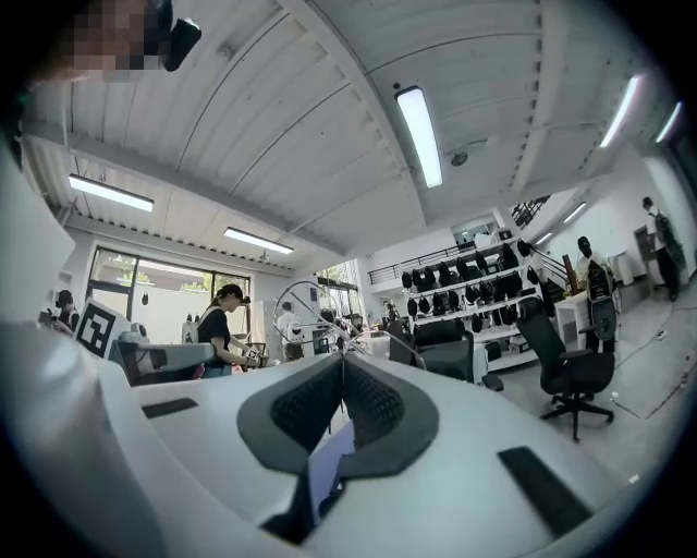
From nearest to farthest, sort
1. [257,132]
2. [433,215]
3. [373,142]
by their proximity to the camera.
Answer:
[257,132] → [373,142] → [433,215]

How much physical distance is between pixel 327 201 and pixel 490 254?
2.658 meters

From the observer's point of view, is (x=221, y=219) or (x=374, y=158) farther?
(x=221, y=219)

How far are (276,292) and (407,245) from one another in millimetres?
5479

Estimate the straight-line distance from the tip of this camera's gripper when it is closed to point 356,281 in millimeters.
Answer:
6250

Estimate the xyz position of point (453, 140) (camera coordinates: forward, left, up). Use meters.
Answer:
(1.417, -1.272, 1.604)

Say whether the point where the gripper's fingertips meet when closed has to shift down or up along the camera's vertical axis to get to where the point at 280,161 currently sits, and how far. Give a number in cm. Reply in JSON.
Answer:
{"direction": "up", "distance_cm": 132.9}

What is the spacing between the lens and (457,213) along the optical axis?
9.054 feet

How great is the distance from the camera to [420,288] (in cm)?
249.0

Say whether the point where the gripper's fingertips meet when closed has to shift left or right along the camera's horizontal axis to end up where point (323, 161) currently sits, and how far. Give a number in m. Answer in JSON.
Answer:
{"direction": "left", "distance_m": 0.246}

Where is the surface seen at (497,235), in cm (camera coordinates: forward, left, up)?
(206.5, -242.2, 63.6)

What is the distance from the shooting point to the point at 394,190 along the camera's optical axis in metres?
2.253

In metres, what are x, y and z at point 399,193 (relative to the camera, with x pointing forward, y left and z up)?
(2.338, -0.822, 1.272)

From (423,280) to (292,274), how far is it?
379.2 cm

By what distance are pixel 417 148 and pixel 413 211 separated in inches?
66.69

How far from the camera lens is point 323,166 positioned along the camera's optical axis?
5.709 feet

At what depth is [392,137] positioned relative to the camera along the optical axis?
4.193 feet

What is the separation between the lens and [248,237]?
226.0cm

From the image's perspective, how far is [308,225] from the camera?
2873 millimetres

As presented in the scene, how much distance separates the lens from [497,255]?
210.2 centimetres

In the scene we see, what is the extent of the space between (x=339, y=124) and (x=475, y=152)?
180.1 centimetres

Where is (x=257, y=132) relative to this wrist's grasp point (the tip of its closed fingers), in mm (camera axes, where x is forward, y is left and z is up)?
(1068, 841, 1428)

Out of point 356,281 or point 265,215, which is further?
point 356,281

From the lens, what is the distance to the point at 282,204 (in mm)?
2248

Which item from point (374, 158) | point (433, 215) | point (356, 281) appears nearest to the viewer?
point (374, 158)

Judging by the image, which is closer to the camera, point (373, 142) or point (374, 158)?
point (373, 142)

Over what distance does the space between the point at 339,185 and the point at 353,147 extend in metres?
0.597
